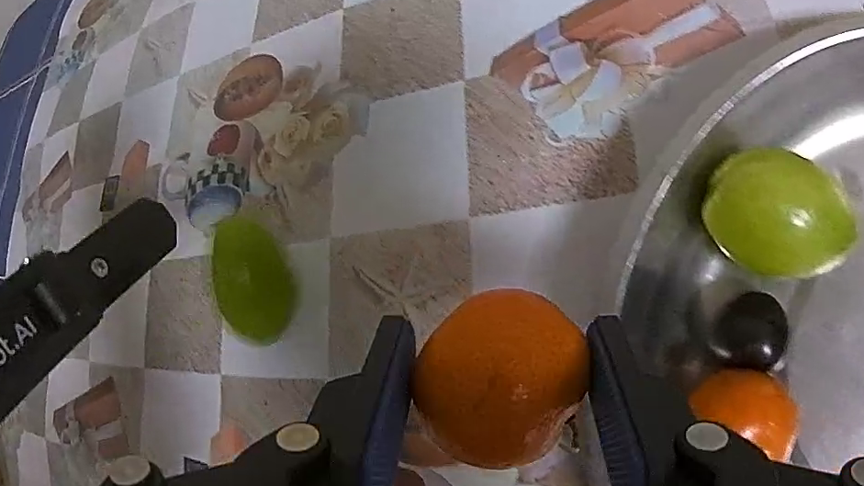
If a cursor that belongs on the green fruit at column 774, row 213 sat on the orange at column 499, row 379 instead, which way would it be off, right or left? left
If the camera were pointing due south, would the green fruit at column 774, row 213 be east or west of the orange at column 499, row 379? west
